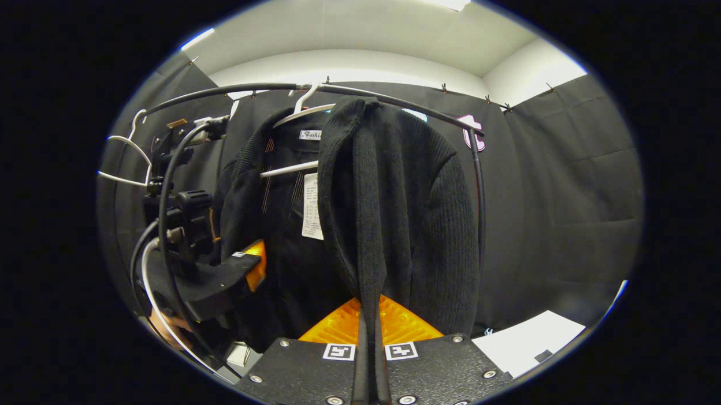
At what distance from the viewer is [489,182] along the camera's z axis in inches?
34.67

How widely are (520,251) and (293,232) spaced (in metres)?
1.24

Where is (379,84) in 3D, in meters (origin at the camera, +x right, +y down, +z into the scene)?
(0.127, -0.941, 1.041)

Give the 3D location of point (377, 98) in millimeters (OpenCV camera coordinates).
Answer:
(32, -232, 308)

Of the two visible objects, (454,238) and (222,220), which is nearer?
(454,238)

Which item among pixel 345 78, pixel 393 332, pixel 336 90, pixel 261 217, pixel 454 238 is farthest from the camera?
pixel 345 78

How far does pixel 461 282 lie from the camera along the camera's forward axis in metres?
0.12

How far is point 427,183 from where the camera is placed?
157 mm

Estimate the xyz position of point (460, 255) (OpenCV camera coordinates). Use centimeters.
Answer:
(7.9, 4.7, 12.5)

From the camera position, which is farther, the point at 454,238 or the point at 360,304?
the point at 454,238

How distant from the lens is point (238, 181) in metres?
0.21

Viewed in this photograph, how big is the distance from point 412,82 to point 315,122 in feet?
4.26

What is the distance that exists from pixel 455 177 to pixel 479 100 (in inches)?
56.89

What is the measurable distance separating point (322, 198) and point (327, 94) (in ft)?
4.10

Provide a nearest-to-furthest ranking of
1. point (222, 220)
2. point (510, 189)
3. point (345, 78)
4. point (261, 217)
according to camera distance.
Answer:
point (222, 220) → point (261, 217) → point (510, 189) → point (345, 78)

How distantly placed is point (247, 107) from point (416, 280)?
57.37 inches

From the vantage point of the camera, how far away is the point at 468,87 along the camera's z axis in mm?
1162

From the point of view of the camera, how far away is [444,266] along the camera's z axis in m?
0.13

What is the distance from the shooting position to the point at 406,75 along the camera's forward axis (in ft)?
3.62

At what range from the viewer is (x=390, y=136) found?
16.4 centimetres

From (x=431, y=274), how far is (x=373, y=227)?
73mm

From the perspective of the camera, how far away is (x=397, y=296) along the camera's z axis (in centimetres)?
14.6
